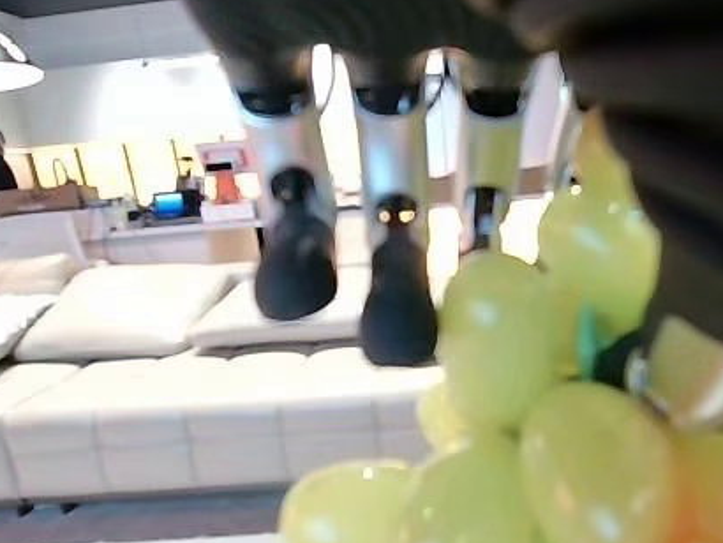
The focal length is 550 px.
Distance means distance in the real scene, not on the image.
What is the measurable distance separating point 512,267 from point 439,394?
0.131 feet

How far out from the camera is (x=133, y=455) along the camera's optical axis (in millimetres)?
1607

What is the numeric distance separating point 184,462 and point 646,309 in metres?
1.700

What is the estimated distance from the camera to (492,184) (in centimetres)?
15.7

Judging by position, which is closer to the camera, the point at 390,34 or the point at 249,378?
the point at 390,34

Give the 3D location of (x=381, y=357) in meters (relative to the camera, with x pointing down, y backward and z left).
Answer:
(0.017, -0.110, -0.004)

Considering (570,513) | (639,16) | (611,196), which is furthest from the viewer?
(611,196)

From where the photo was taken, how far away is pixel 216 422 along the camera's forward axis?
61.76 inches

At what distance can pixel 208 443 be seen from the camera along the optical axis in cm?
157.8

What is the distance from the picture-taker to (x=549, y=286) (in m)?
0.102

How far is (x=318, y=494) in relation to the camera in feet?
0.338

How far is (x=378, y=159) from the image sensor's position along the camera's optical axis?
0.485ft

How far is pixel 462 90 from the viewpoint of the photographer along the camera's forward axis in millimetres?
150

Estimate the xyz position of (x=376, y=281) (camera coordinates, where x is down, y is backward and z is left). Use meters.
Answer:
(0.002, -0.130, -0.004)

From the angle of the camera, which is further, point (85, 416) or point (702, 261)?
point (85, 416)

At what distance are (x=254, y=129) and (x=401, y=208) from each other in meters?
0.040

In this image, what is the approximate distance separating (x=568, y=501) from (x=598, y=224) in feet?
0.172

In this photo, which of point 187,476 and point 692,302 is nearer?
point 692,302

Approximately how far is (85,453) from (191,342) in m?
0.478

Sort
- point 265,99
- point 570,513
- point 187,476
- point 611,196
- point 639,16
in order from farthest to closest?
point 187,476 > point 265,99 > point 611,196 > point 570,513 > point 639,16

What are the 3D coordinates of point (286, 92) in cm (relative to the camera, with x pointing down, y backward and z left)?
(-3.9, -13.1, 1.6)

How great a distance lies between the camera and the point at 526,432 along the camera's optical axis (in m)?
0.091

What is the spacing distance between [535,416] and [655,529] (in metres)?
0.026
